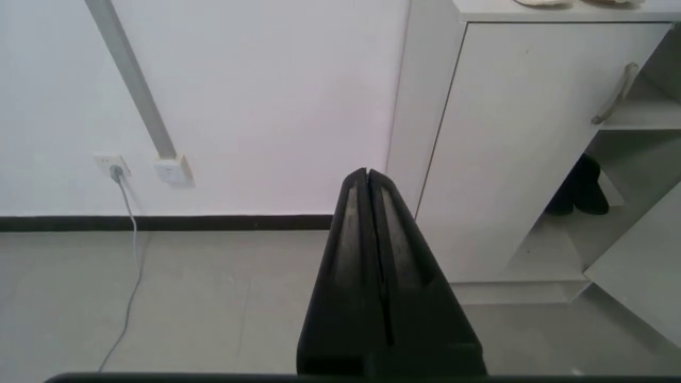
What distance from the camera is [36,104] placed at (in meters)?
0.686

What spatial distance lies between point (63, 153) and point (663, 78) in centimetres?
120.6

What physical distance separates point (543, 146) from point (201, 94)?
23.85 inches

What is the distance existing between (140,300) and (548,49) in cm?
95.0

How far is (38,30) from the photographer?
589mm

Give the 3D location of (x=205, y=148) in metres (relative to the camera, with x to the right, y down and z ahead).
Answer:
(-0.296, -0.107, 0.774)

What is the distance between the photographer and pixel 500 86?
406 mm

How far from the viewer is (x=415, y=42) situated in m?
0.532

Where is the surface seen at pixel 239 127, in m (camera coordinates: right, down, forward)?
(-0.209, -0.147, 0.738)

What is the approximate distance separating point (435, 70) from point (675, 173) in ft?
1.561

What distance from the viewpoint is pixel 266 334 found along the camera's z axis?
2.625 ft

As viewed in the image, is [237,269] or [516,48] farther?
[237,269]

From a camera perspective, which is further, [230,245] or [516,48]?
[230,245]

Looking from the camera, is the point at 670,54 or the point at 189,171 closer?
the point at 670,54

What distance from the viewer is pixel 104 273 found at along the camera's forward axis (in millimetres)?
884

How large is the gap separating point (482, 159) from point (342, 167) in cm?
39.0

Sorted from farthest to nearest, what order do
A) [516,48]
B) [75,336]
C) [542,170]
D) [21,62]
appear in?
[75,336]
[21,62]
[542,170]
[516,48]

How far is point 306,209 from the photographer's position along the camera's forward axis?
93.4 cm

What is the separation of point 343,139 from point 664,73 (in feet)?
1.943

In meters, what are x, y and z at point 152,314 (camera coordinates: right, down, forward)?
(-0.443, 0.282, 0.822)

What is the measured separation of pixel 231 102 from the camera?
0.696 meters

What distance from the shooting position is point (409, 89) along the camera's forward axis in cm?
58.6

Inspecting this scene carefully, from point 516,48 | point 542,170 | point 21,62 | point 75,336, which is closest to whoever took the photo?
point 516,48
